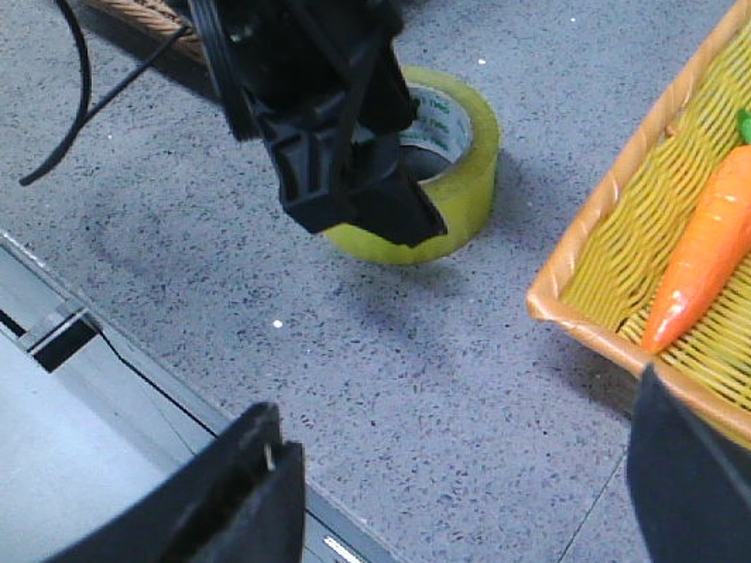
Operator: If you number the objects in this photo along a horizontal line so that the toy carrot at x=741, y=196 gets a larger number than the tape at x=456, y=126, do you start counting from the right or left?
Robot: Left
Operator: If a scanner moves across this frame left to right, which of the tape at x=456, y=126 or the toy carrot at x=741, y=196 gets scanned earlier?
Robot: The tape
